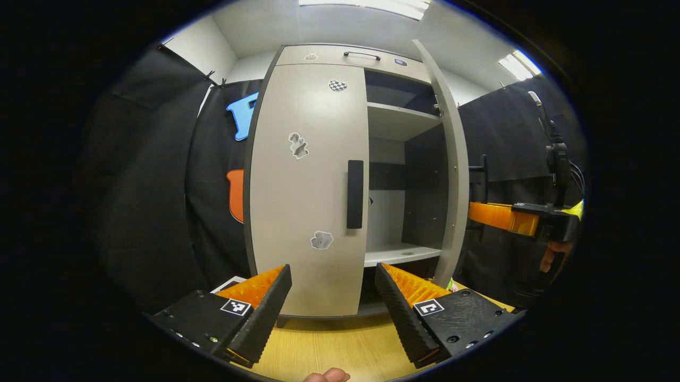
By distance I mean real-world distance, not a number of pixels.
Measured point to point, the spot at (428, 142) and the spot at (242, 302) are 58.2 centimeters apart.
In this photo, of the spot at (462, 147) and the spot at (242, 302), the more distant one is the spot at (462, 147).
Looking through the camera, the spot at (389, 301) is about 9.7 centimeters away.
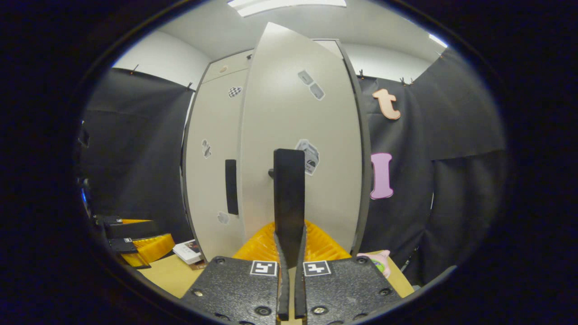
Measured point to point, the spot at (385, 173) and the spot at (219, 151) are 85.2 centimeters apart.
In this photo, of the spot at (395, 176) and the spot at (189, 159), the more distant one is the spot at (395, 176).
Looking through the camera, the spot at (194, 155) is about 31.7 centimeters away.
